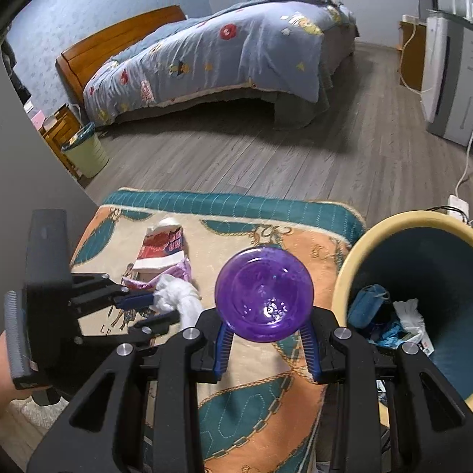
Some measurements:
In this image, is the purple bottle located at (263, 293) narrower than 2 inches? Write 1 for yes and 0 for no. 1
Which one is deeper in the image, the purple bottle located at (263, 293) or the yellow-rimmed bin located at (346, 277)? The more distant is the yellow-rimmed bin.
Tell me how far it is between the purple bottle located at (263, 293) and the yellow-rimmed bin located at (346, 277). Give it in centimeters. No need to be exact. They're about 16 centimeters apart.
